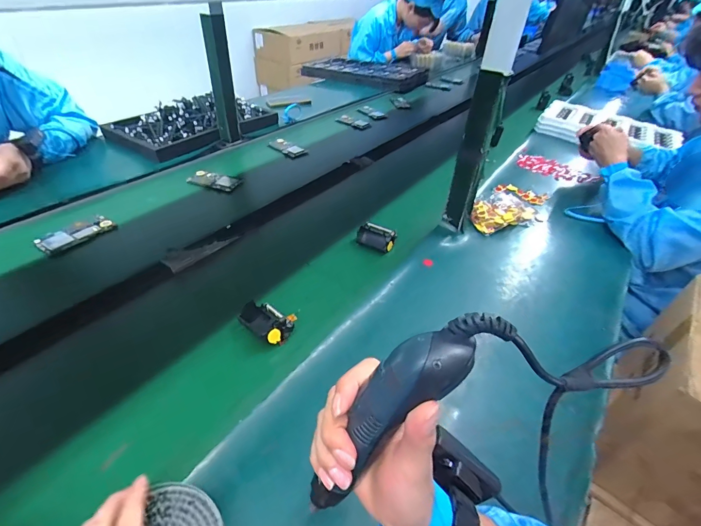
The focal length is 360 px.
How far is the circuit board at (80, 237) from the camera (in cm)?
69.7
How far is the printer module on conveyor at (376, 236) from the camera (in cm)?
72.5
